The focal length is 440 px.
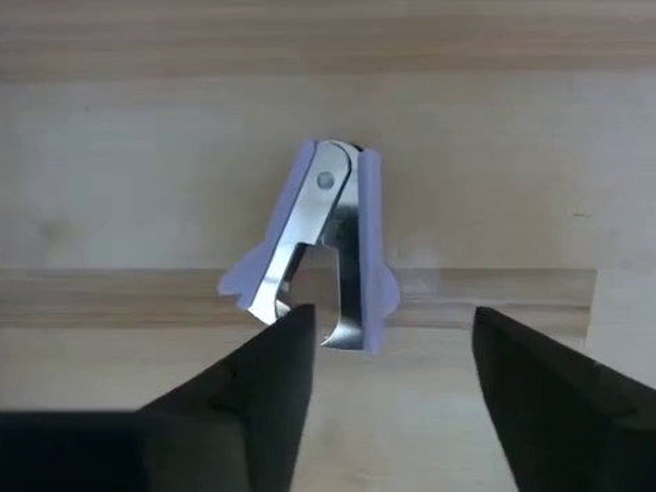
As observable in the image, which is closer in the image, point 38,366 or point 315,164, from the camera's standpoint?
point 315,164

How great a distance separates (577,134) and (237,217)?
0.314 feet

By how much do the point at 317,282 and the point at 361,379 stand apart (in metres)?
0.038

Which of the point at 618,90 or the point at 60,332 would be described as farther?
the point at 60,332

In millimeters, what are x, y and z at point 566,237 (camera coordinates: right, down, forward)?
(68, -3, 123)

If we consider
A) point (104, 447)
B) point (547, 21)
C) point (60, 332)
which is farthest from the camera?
point (60, 332)

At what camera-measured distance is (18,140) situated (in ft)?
0.415

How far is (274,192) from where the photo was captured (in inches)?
4.93

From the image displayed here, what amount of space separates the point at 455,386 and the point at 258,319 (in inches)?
2.59

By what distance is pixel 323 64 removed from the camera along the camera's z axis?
11.5 centimetres

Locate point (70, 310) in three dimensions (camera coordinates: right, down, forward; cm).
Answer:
(-8.0, 2.0, 14.1)

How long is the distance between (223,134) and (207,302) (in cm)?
5.0

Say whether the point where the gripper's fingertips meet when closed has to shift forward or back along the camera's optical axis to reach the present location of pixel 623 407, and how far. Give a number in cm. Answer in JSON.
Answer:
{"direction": "back", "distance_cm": 5.1}

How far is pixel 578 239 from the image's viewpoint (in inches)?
4.82

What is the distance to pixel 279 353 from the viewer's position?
7.9 centimetres

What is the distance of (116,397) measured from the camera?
0.491 ft

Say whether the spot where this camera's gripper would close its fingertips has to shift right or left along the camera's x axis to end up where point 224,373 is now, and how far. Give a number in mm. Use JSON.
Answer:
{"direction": "left", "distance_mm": 33}

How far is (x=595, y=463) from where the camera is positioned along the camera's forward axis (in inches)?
2.32

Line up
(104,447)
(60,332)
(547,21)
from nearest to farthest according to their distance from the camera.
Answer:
(104,447), (547,21), (60,332)

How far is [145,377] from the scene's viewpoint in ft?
0.481

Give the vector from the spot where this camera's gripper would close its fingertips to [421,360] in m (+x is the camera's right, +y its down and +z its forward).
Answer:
(0.013, 0.017, 0.029)

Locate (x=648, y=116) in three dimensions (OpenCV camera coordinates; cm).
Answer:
(8.5, -3.4, 11.2)

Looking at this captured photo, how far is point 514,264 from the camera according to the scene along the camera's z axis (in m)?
0.126

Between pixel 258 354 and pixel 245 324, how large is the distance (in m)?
0.062

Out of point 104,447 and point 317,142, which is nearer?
point 104,447

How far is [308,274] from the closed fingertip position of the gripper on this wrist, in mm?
33

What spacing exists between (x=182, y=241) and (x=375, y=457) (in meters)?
0.095
